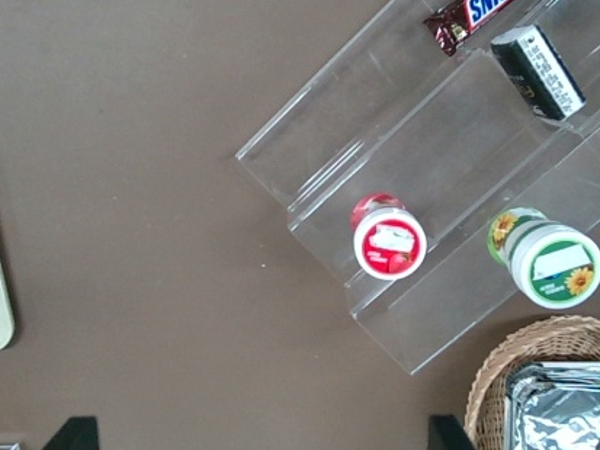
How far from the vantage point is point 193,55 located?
0.55 m

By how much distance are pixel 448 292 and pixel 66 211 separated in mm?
393

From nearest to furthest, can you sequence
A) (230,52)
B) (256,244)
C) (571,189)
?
(571,189), (230,52), (256,244)

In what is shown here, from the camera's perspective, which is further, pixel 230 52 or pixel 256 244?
pixel 256 244

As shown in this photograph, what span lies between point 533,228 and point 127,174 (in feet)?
1.29

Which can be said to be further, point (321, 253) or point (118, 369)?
point (118, 369)

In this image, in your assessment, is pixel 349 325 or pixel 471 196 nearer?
pixel 471 196

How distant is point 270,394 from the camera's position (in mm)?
646

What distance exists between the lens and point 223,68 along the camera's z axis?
21.91 inches

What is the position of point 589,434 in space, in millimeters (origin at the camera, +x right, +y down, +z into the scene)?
(287, 208, 574)

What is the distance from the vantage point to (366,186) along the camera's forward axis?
56.2cm

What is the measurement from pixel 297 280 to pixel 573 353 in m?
0.30

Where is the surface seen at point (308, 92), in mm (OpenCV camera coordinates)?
(8, -128, 555)

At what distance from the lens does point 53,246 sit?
0.61 m

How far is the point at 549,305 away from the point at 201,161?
14.07 inches

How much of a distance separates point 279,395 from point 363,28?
15.73 inches

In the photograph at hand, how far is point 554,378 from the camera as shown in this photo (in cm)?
57.6

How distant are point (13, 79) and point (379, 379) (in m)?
0.49

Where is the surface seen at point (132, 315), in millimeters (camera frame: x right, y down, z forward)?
(-182, 99, 629)

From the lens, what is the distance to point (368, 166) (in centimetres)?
55.4

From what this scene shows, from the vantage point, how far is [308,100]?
557mm

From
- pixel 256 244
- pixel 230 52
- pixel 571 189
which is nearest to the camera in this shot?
pixel 571 189

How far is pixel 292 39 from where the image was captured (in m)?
0.55
